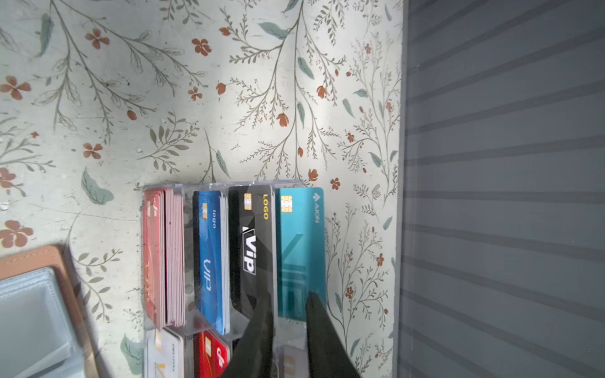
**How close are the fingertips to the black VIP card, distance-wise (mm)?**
73

